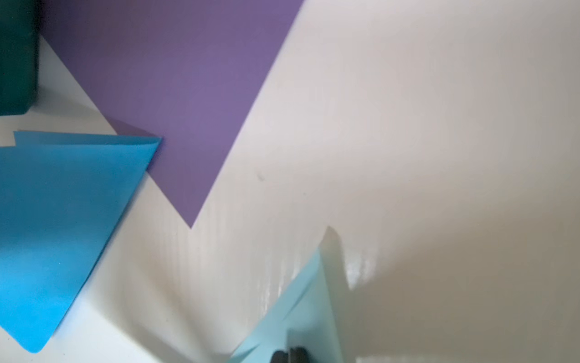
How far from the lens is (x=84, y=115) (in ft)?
0.444

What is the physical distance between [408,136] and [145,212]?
0.336 feet

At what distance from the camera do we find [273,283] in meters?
0.091

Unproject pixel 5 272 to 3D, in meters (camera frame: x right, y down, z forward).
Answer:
(-0.148, 0.044, 0.153)

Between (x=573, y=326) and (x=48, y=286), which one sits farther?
(x=48, y=286)

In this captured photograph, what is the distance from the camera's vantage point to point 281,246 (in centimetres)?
8.8

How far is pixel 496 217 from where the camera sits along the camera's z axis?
0.201 feet

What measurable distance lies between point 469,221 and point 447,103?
23 millimetres

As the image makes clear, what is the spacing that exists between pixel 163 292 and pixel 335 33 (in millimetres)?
109

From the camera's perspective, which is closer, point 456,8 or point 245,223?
point 456,8

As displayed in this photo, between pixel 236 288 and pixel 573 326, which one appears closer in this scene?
pixel 573 326

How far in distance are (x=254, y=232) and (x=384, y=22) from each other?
0.060m

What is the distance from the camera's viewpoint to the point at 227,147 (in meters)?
0.092

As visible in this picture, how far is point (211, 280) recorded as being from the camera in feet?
0.347

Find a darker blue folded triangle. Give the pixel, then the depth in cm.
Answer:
(17, 230), 13.9 cm

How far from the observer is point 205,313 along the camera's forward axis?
110 mm

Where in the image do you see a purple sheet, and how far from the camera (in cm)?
(182, 44), 9.5 cm

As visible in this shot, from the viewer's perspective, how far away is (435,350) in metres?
0.071

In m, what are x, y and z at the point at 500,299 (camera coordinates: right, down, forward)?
(0.043, 0.023, 0.063)
